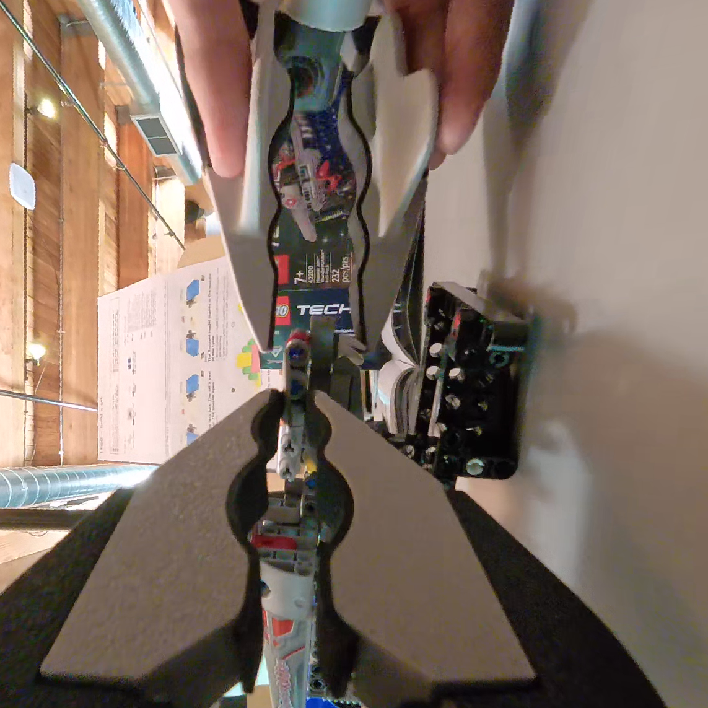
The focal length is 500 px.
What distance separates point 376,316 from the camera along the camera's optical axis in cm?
18.1

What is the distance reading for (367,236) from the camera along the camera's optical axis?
0.596 ft

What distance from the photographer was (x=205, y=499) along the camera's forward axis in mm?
87

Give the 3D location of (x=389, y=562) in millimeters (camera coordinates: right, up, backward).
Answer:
(5, -34, -77)

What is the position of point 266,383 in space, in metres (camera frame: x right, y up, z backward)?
(-0.115, -0.041, -0.627)

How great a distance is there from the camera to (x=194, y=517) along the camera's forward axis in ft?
0.27

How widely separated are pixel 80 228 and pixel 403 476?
17.962 ft

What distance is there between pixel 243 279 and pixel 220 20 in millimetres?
70

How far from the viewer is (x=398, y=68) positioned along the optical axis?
0.558ft

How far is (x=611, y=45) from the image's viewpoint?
0.371ft

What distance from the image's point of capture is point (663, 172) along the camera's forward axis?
9.2cm

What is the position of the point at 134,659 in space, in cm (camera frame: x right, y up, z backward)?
(-2.9, -4.0, -5.6)

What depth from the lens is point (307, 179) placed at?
1.610 feet

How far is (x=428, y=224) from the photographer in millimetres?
324
